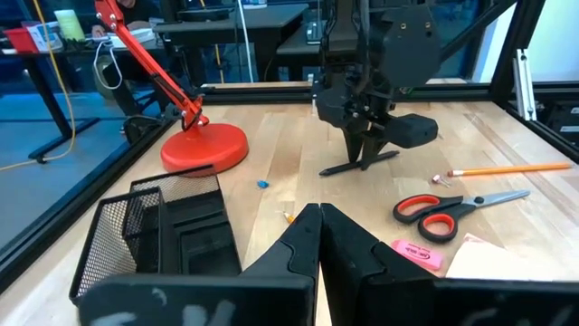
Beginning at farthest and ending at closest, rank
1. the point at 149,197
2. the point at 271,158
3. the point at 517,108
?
the point at 517,108, the point at 271,158, the point at 149,197

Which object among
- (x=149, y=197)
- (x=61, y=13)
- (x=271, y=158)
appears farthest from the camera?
(x=61, y=13)

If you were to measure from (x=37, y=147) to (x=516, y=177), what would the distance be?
3.286 m

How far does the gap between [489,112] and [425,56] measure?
44.1cm

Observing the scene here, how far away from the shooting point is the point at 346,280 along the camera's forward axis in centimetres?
7.4

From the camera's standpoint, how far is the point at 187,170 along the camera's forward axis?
1.257 feet

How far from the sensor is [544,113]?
0.669 m

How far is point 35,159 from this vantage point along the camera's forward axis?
231.6cm

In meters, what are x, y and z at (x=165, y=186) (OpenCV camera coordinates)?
(-0.168, 0.026, 0.385)

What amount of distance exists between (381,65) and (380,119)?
0.103 m

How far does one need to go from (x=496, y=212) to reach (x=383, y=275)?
0.389 m

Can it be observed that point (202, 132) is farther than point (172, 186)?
Yes

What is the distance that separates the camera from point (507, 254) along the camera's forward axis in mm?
279

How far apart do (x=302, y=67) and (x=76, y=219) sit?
771mm

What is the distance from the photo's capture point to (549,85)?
673 mm

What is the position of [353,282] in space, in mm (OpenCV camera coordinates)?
(15, 28, 70)

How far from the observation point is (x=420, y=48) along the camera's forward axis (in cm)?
28.4

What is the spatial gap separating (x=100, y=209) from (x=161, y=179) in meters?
0.131

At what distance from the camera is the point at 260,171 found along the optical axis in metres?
0.467

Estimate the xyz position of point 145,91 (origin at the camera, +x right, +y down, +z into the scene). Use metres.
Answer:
(-1.393, -0.704, 2.760)

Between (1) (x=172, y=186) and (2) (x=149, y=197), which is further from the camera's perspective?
(1) (x=172, y=186)

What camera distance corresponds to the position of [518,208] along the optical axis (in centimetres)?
36.8

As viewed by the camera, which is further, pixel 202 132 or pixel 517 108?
pixel 517 108
